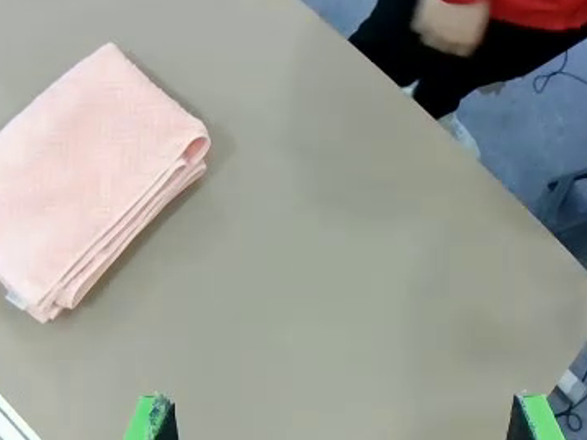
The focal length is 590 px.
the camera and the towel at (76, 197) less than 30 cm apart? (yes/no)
No
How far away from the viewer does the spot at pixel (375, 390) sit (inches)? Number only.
25.4
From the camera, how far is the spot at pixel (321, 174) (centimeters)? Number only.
69.8
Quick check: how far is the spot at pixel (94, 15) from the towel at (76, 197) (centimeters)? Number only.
26.8
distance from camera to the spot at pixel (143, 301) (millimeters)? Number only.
641
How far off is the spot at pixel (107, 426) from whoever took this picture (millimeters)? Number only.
604
